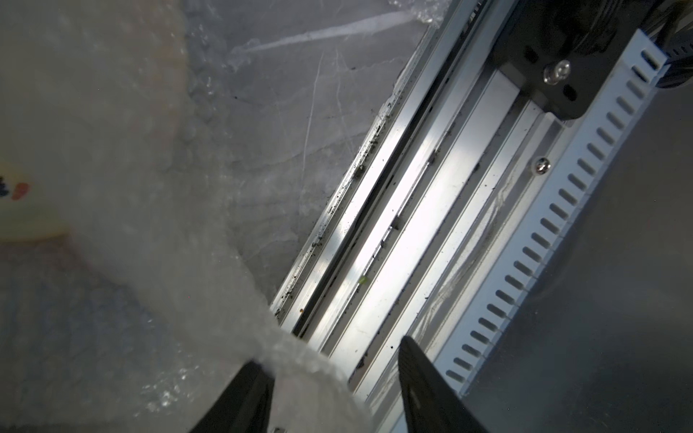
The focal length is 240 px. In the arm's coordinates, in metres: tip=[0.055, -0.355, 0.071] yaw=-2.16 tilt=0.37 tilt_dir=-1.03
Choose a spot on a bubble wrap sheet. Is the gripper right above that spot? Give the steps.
Bubble wrap sheet: pixel (135, 320)
Spot straight below the gripper: (324, 285)
Gap right in the picture: about -0.107 m
Gap up in the picture: about -0.011 m
Picture right, in the arm's axes = (cos(yaw), sin(yaw)) = (cos(-2.16), sin(-2.16)) = (-0.556, -0.831)
Picture up, in the arm's axes = (-sin(yaw), cos(yaw)) = (0.831, -0.556)
Move = gap right * picture right + gap up * picture up = -0.107 * (-0.556, -0.831) + (-0.011) * (0.831, -0.556) = (0.050, 0.095) m
Goal = tip + move = (0.055, -0.355) + (0.050, 0.095) = (0.105, -0.260) m
Distance to move = sqrt(0.050^2 + 0.095^2) = 0.107 m
Lined up (within 0.02 m)? 0.107 >= 0.02, so no
